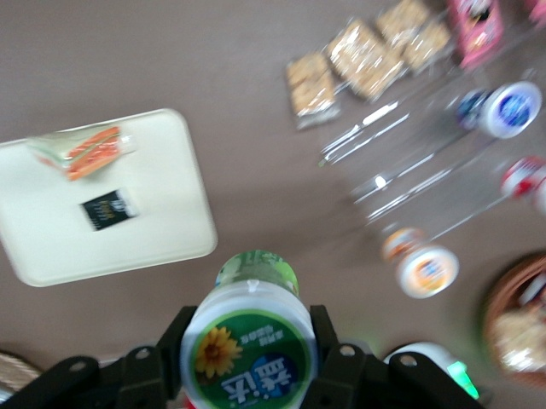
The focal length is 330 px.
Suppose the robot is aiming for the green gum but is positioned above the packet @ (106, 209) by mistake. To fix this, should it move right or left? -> right
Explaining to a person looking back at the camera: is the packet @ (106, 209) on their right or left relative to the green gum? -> right
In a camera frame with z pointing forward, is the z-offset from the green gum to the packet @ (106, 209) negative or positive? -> positive
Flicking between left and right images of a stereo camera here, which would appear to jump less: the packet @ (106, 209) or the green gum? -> the packet
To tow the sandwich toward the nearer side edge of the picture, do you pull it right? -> no
